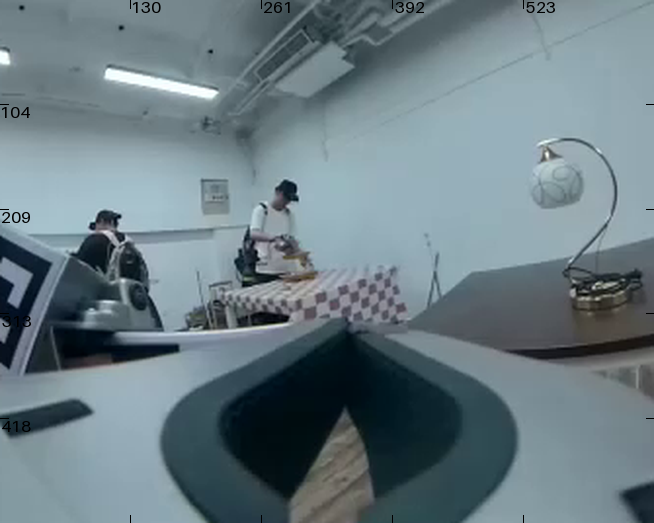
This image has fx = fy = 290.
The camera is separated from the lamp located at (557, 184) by 0.50 metres.
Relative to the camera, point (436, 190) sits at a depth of 2.43 metres.
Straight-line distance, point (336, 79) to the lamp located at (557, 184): 2.94 metres.
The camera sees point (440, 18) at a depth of 1.95 metres.
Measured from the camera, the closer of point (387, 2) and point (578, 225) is point (578, 225).
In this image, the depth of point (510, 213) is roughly 2.00 metres.
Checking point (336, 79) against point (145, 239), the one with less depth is point (336, 79).
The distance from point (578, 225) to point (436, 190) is 1.19 metres.
